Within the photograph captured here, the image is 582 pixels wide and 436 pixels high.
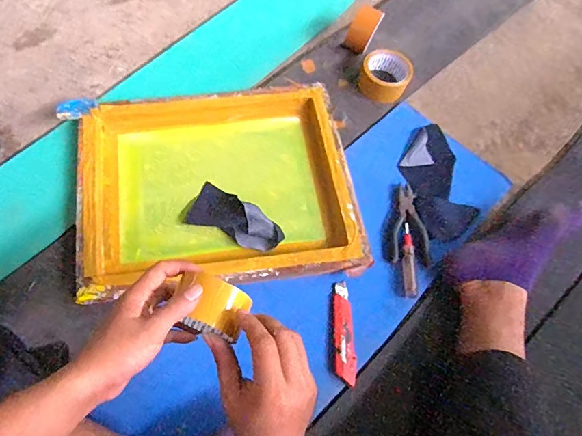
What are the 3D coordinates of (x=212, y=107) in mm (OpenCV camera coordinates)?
(-151, -208, 761)

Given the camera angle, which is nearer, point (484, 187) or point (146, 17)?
point (484, 187)

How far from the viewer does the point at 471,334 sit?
2.127ft

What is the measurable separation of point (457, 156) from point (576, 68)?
0.37 metres

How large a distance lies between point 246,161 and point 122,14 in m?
0.46

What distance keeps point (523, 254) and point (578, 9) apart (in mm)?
669

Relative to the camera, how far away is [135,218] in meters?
0.68

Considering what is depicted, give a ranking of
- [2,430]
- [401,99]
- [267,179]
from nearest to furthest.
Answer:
[2,430] → [267,179] → [401,99]

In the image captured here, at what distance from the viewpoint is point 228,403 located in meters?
0.38

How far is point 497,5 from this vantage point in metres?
0.99

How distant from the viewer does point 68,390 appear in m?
0.34

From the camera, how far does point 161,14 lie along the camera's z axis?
88.2 centimetres

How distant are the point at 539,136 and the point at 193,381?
797mm

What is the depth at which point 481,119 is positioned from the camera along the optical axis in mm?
880

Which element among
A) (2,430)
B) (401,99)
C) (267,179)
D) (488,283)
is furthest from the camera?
(401,99)

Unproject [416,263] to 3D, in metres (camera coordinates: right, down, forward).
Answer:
(0.204, 0.076, 0.719)

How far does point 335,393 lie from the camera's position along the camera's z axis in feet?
2.03

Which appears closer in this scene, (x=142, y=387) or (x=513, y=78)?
(x=142, y=387)

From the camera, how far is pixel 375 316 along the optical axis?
26.99 inches

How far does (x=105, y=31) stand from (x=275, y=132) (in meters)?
0.44

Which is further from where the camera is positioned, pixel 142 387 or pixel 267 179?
pixel 267 179

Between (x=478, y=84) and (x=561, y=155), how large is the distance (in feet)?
0.69

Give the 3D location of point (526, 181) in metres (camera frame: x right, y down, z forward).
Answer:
(0.421, -0.067, 0.808)
